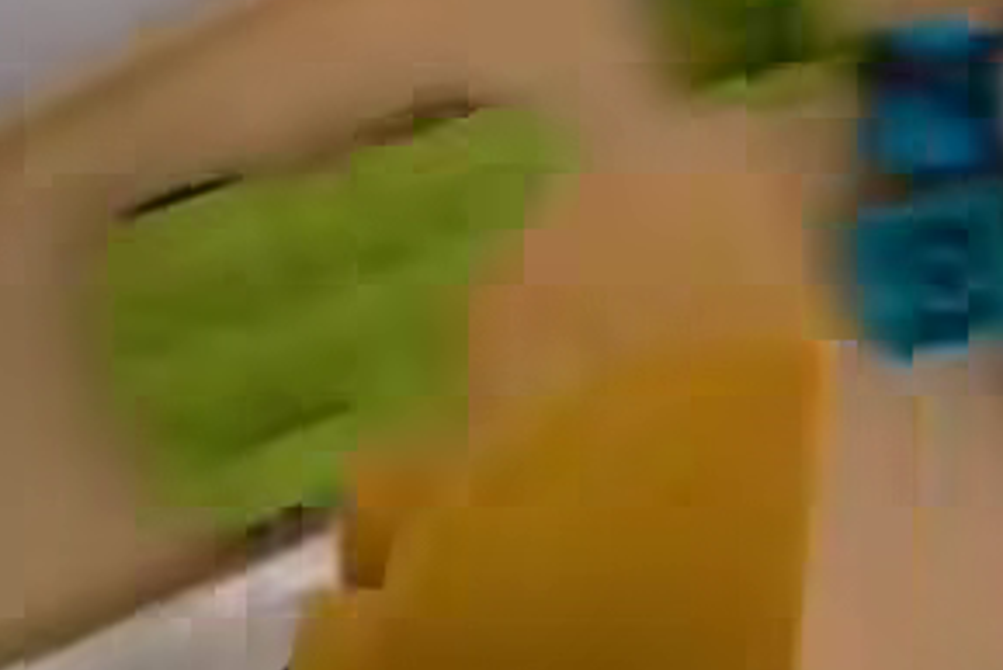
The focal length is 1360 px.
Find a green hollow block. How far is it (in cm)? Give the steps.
Pixel: (272, 317)
Edge pixels: (302, 176), (391, 432)
Size in pixels = √((391 - 302)² + (432 - 176)²) = 271 px
Real size ≈ 5.1 cm
Distance from the camera = focal length × real size / size in pixels = 1360 × 5.1 / 271 = 25.6 cm
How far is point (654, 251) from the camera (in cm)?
30.5
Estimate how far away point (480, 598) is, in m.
0.072
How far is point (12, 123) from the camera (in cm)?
26.2
